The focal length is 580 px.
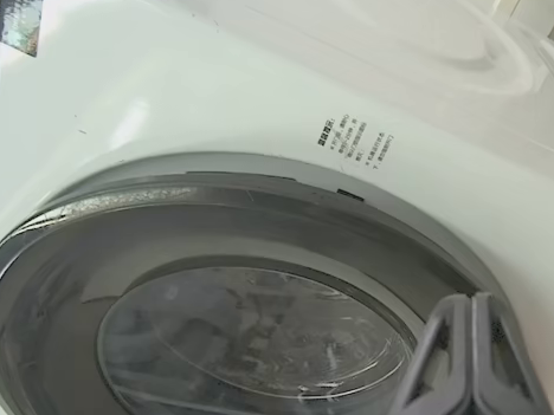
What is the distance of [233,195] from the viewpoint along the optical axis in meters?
0.401

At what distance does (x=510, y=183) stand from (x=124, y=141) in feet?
0.899

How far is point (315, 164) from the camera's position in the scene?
1.406ft

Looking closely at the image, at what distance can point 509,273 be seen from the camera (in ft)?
1.462

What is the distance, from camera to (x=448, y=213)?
1.405 feet

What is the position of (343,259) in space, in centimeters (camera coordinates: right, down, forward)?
(4.6, 3.7, 42.0)

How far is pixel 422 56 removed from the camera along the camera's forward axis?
47.1cm

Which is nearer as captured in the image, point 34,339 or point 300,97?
point 300,97

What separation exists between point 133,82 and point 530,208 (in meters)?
0.289

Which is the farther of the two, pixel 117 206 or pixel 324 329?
pixel 324 329

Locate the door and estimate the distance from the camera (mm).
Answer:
[217,348], 595 mm

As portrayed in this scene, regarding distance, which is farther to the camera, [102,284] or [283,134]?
[102,284]

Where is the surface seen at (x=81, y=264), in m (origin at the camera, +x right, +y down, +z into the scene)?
(-0.139, 0.042, 0.488)

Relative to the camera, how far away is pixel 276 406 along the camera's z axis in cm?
63.8

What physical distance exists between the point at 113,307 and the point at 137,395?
5.23 inches

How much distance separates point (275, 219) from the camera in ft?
1.334

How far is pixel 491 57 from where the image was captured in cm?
54.6

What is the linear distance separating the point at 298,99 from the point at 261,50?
0.129ft
